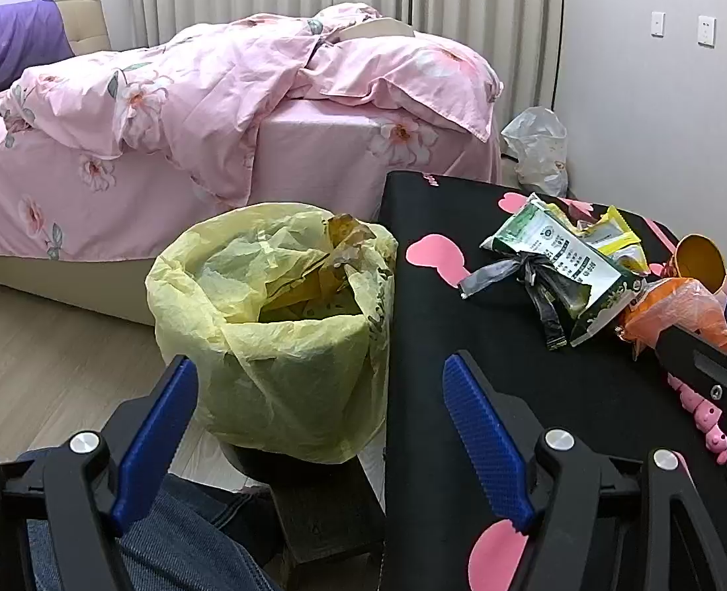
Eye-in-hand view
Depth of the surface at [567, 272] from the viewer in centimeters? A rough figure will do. 34
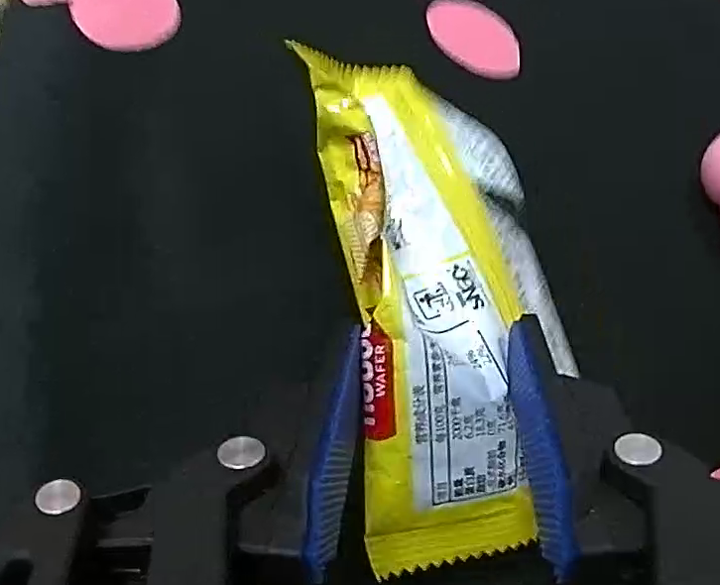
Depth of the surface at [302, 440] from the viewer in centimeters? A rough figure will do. 9
